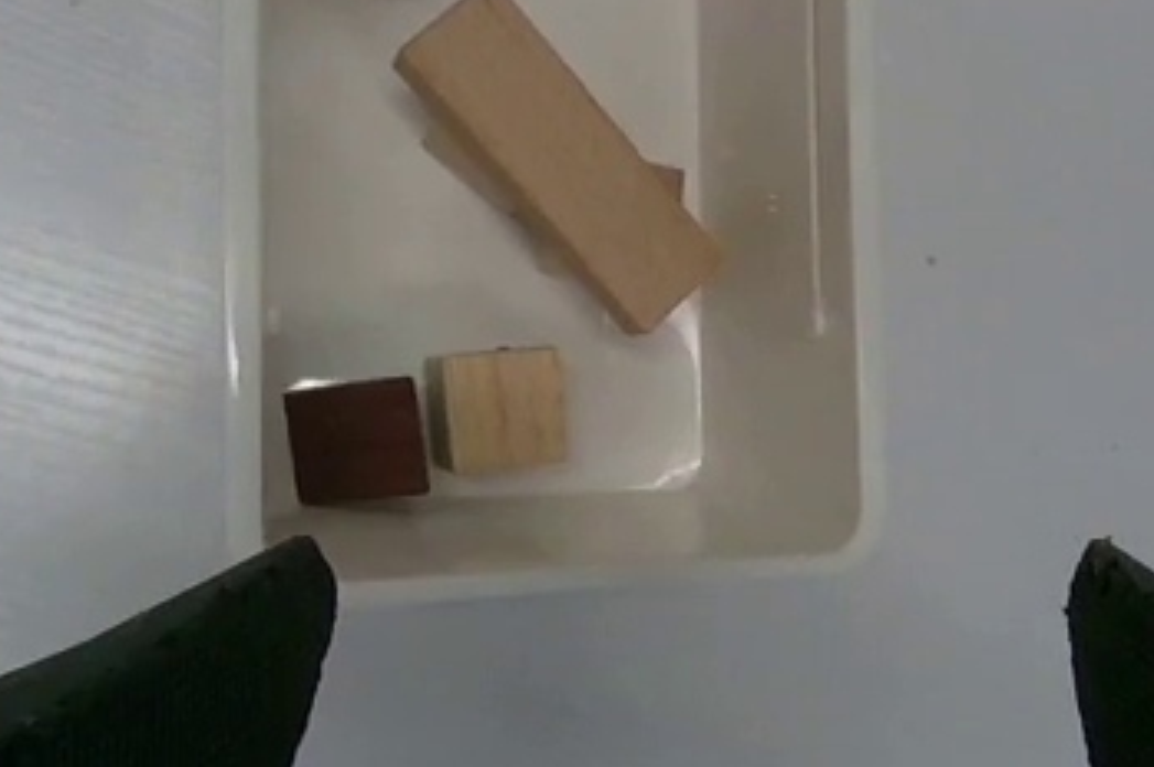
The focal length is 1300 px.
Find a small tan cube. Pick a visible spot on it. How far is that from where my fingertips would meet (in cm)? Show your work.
Where the fingertips would meet: at (691, 561), depth ≈ 14.9 cm
Small tan cube: at (500, 408), depth ≈ 32.3 cm
Forward = object depth - fingertip depth = 32.3 - 14.9 = 17.4 cm
Right of the fingertips ≈ -5.4 cm
Down from the fingertips ≈ -1.8 cm
Straight-line distance = sqrt(forward^2 + right^2 + down^2) = sqrt(17.4^2 + (-5.4)^2 + (-1.8)^2) = 18.3 cm
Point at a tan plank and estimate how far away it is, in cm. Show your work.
Position in the image: (557, 153)
Edge pixels: (435, 19), (691, 292)
Size in the image = sqrt((691 - 435)^2 + (292 - 19)^2) = 374 px
Physical size ≈ 8.8 cm
Depth = focal length * physical size / size in the image = 1300 * 8.8 / 374 = 30.6 cm
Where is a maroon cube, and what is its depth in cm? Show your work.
Position in the image: (358, 441)
Edge pixels: (289, 449), (420, 430)
Size in the image = sqrt((420 - 289)^2 + (449 - 430)^2) = 132 px
Physical size ≈ 3.4 cm
Depth = focal length * physical size / size in the image = 1300 * 3.4 / 132 = 33.5 cm
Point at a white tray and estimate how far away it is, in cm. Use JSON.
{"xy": [834, 107], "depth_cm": 30.4}
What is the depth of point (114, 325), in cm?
32.1
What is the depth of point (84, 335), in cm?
31.8
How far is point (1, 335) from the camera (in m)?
0.311
